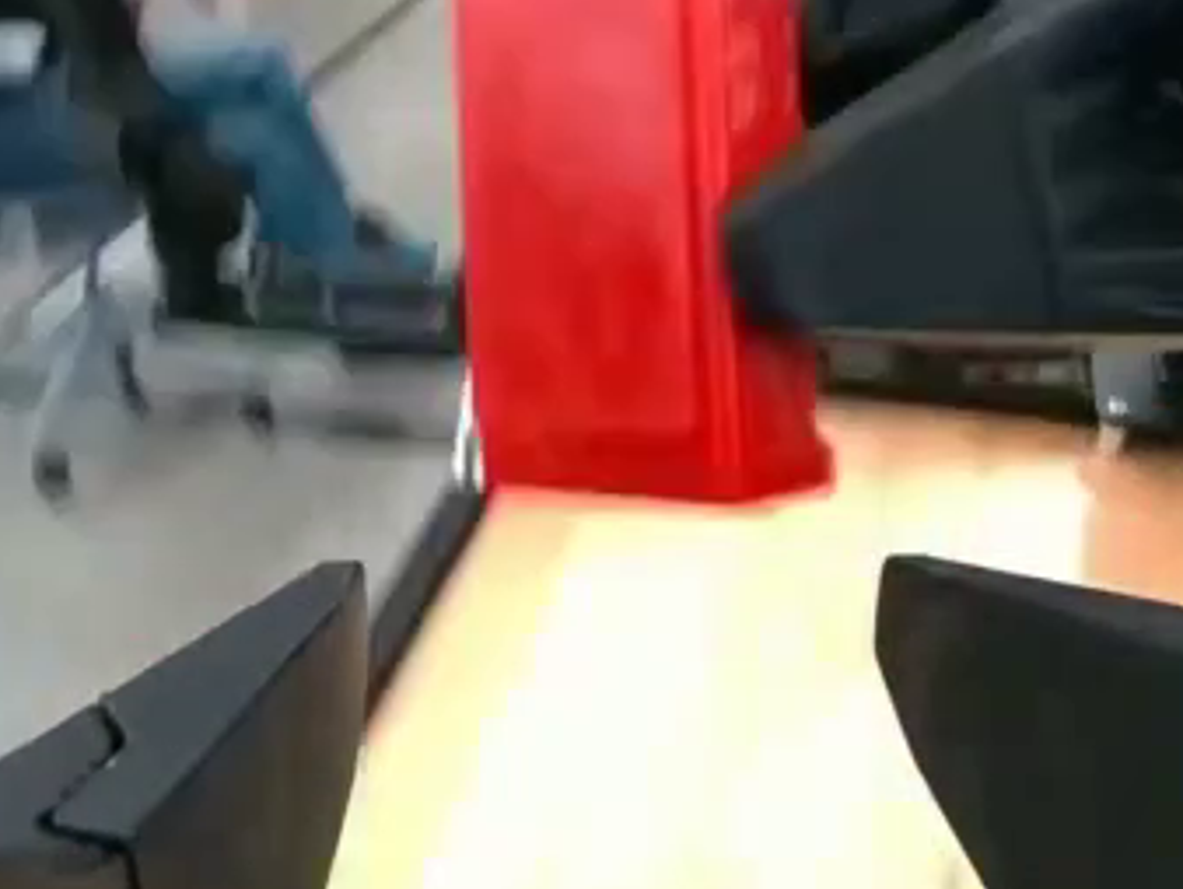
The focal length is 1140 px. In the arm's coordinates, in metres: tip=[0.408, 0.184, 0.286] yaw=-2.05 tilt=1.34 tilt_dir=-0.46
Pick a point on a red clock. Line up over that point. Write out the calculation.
Red clock: pixel (635, 162)
Spot straight below the gripper: (642, 613)
Offset right in the image ≈ 0.003 m
Offset up in the image ≈ 0.016 m
Image right, in the arm's axes = (cos(yaw), sin(yaw)) = (cos(-2.05), sin(-2.05)) = (-0.461, -0.887)
Image up, in the arm's axes = (-sin(yaw), cos(yaw)) = (0.887, -0.461)
Move = offset right × image right + offset up × image up = 0.003 × (-0.461, -0.887) + 0.016 × (0.887, -0.461) = (0.013, -0.010) m
New position = tip + move = (0.408, 0.184) + (0.013, -0.010) = (0.421, 0.174) m
Distance to move = √(0.013² + (-0.010)²) = 0.016 m
Lined up before the move (within 0.02 m)? 0.016 < 0.02, so yes
